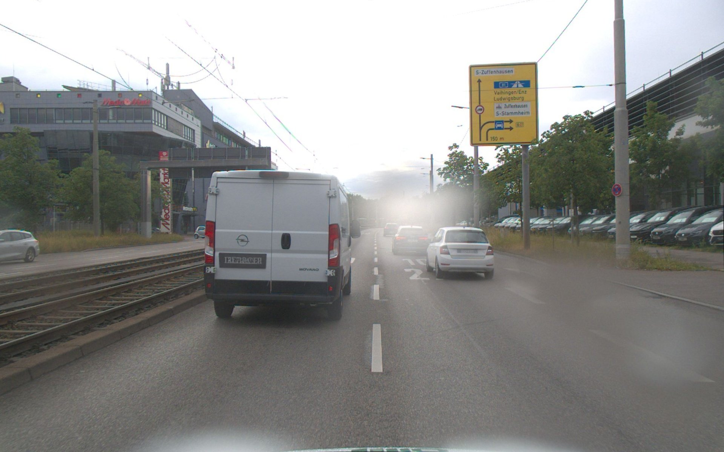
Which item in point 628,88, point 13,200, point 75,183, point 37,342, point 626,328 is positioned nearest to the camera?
point 37,342

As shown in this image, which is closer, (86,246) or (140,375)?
(140,375)

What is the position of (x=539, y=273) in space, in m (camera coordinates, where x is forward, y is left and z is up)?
(18.85, -5.31, -1.52)

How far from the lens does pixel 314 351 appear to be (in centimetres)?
775

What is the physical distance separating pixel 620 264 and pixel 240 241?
51.7 feet

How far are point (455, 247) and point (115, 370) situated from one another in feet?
38.1

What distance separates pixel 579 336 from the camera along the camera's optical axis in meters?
8.50

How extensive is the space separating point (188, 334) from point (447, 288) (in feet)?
24.8

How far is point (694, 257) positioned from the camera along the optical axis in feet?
69.7

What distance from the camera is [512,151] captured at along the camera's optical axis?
34753mm

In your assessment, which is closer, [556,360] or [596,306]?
[556,360]

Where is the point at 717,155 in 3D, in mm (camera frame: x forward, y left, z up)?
(29142, -16721, 3067)

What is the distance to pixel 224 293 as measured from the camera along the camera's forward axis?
26.9 ft

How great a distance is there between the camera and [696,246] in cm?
2585

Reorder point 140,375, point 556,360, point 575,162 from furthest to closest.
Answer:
point 575,162 > point 556,360 > point 140,375

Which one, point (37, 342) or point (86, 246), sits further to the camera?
point (86, 246)

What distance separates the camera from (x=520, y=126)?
29.4m

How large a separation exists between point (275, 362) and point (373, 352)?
60.3 inches

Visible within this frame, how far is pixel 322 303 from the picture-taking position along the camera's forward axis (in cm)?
814

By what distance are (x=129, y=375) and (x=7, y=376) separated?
41.1 inches

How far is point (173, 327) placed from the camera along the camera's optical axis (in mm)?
8547

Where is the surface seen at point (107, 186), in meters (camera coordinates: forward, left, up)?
(52.40, 22.42, 2.98)

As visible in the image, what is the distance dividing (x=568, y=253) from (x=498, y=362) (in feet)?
59.0
